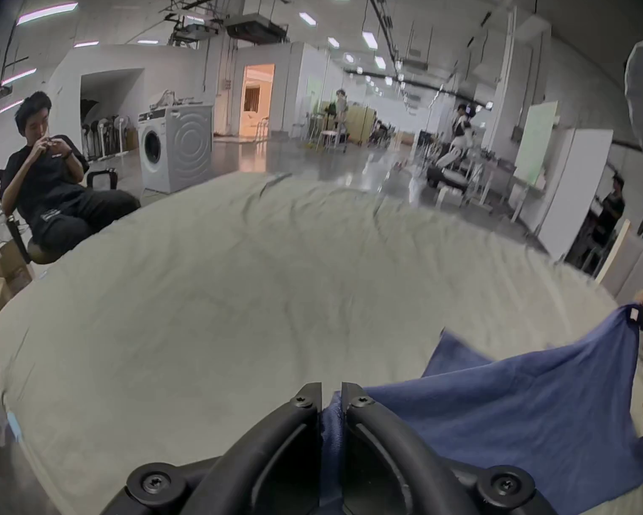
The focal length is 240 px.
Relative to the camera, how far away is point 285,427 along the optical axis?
6.7 cm

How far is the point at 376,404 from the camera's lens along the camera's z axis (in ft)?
0.255

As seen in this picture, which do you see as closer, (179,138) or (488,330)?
(488,330)

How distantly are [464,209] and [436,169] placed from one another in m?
0.903

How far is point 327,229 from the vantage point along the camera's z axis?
59.4 centimetres

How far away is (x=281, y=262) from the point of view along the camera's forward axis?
45.3cm

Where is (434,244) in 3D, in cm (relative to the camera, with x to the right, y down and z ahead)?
(31.2, -4.1, 61.9)

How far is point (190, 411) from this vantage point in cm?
19.9

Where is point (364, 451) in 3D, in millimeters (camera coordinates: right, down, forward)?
(14, 66, 64)

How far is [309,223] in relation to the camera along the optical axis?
0.609 m

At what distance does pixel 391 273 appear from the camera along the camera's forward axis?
1.537ft

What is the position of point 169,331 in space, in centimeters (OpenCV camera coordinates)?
(-21.3, 9.7, 28.2)

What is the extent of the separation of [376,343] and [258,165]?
3.803 m

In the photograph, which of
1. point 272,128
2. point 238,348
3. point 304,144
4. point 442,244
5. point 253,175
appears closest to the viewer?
point 238,348

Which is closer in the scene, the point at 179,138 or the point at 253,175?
the point at 253,175

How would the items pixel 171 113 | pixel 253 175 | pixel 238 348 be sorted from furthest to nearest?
pixel 171 113 > pixel 253 175 > pixel 238 348

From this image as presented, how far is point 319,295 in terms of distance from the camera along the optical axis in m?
0.387

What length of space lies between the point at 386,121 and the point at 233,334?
7108 mm

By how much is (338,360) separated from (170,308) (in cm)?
26.2

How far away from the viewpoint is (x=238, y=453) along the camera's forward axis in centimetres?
5.1

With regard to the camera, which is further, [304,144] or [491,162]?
[304,144]

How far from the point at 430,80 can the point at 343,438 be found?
754.2 centimetres

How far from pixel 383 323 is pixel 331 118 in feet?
20.157
